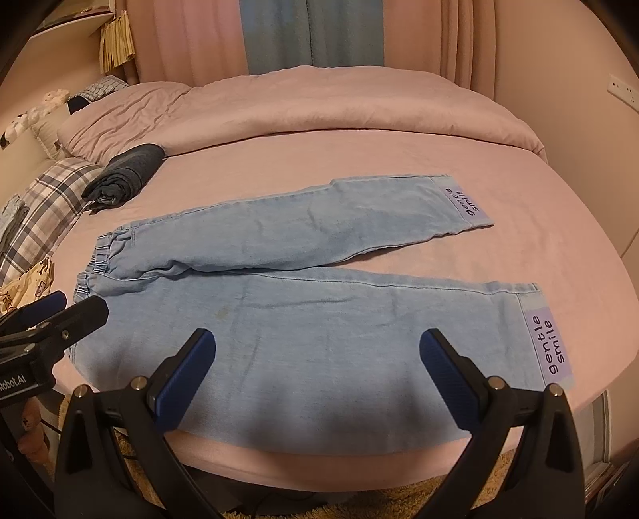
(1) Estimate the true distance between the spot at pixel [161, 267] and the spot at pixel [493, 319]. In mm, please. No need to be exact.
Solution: 404 mm
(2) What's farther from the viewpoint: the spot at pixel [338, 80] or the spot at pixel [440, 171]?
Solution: the spot at pixel [338, 80]
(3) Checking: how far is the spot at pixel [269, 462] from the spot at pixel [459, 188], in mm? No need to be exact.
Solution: 469 mm
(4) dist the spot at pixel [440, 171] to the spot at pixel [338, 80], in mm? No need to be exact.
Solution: 653 mm
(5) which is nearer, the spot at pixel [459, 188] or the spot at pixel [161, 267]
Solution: the spot at pixel [161, 267]
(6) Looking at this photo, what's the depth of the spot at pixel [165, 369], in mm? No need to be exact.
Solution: 72 mm
